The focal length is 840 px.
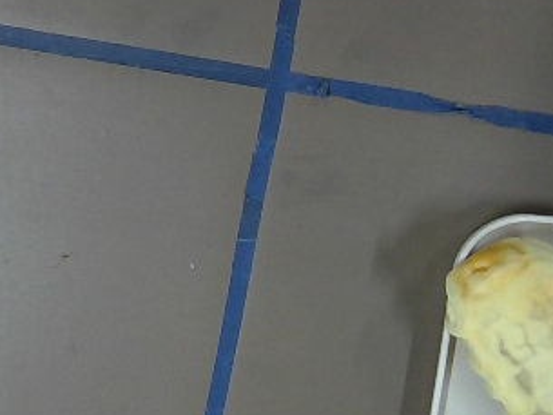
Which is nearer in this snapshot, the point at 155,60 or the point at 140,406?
the point at 155,60

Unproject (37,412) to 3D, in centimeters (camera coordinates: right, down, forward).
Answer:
(-13.3, 11.4, 45.7)

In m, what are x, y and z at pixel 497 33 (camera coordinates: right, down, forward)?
(0.107, -0.085, 0.425)

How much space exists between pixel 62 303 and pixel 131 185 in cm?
7.6

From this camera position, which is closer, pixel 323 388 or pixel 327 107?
pixel 327 107

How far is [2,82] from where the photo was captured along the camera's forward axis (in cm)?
41.5

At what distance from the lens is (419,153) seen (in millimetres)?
437

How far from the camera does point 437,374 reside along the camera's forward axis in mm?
454

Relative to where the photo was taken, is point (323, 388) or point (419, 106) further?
point (323, 388)

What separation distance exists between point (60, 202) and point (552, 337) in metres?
0.251

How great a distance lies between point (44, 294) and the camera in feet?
1.450

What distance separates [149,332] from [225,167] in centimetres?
9.9

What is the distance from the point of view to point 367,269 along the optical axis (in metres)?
0.450

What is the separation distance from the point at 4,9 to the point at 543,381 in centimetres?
31.8

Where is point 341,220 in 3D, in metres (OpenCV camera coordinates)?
(0.033, 0.007, 0.443)

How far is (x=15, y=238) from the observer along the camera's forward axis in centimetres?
43.4

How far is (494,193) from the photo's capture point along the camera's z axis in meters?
0.444

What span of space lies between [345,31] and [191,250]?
13.6cm

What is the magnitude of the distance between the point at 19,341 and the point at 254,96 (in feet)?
0.602

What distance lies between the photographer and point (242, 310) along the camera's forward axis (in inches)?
17.75

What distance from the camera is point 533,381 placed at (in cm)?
41.7
